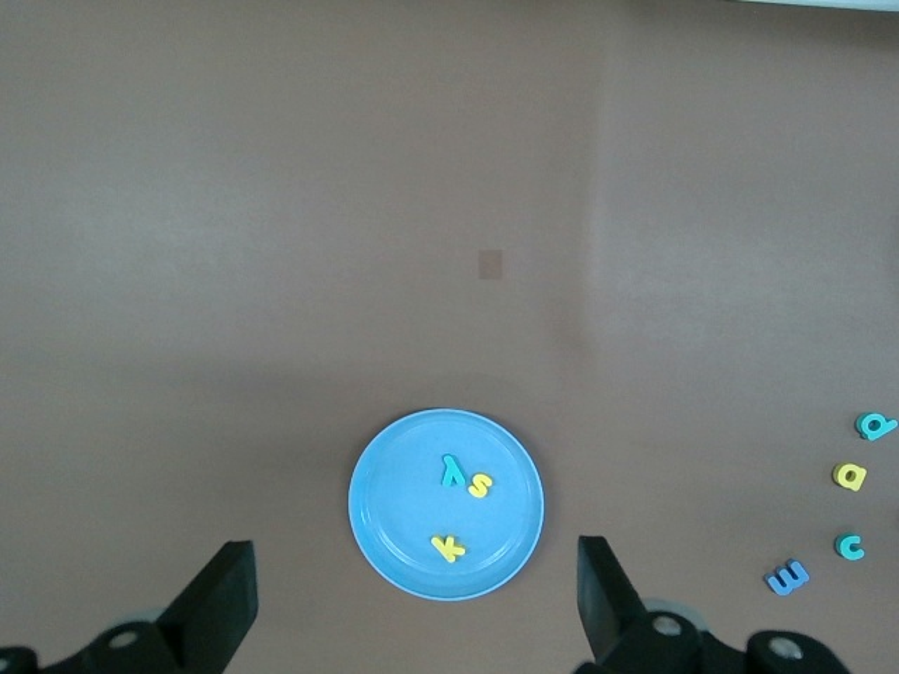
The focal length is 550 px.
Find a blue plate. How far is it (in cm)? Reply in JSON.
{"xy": [403, 511], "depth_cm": 56.8}
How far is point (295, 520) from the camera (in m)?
0.58
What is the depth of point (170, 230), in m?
0.57
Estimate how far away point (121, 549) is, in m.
0.60
